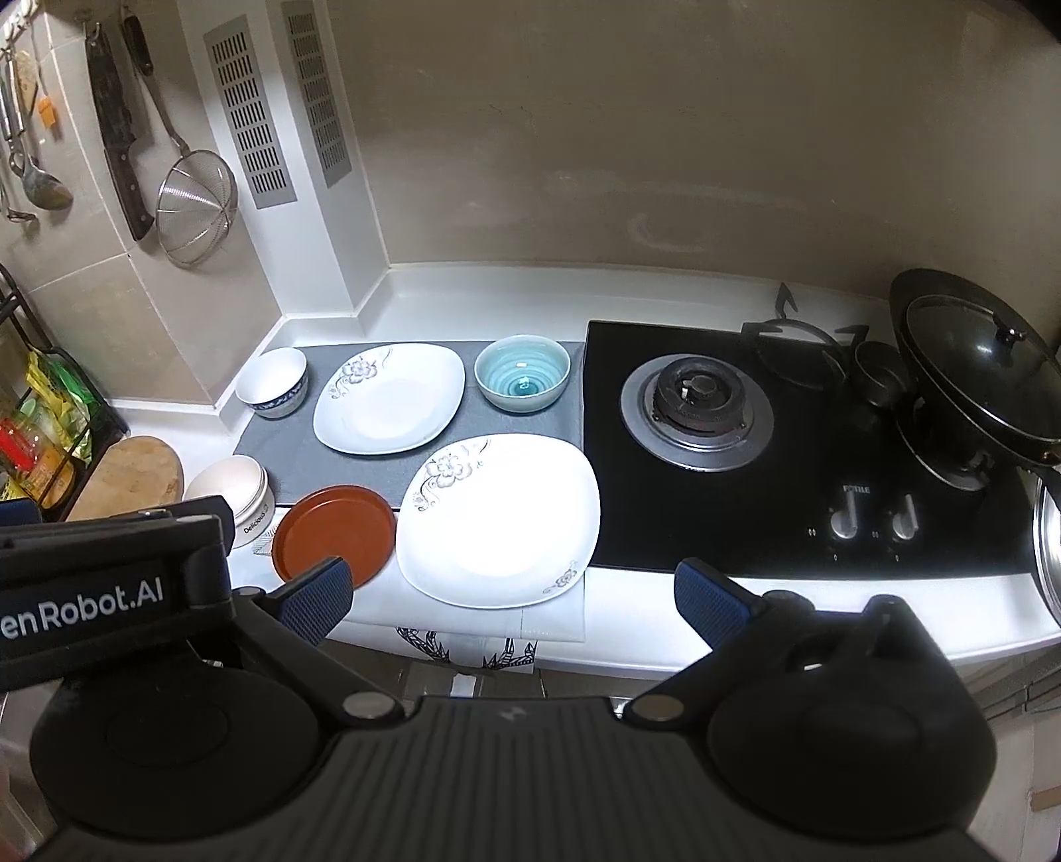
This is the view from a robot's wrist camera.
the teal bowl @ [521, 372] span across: 4.8 inches
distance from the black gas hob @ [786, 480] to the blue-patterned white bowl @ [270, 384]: 28.3 inches
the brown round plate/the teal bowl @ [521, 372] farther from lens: the teal bowl
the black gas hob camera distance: 20.8 inches
